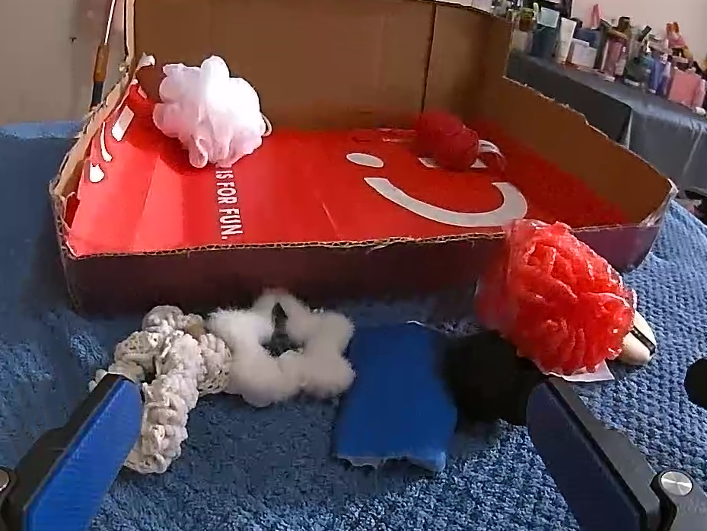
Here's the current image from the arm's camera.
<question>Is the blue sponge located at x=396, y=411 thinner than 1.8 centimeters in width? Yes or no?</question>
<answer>no</answer>
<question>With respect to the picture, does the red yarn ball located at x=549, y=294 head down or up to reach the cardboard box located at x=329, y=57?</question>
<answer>up</answer>
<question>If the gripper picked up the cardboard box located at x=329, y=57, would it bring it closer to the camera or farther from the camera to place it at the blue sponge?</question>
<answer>closer</answer>
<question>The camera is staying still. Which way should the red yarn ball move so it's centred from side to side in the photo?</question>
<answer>left</answer>
